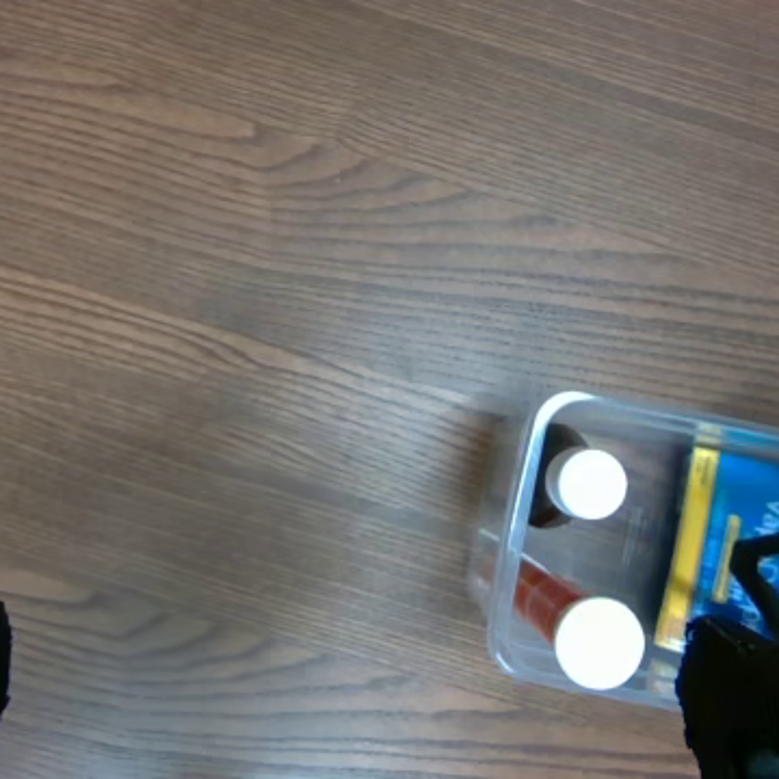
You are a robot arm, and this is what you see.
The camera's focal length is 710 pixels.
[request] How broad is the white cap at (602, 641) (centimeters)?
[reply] I'd put it at 3.5 centimeters.
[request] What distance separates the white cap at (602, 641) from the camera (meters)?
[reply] The depth is 0.266 meters.
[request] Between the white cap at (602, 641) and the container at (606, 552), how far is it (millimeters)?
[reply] ~155 millimeters
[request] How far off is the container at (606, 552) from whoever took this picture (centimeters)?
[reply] Maybe 41.1 centimeters.
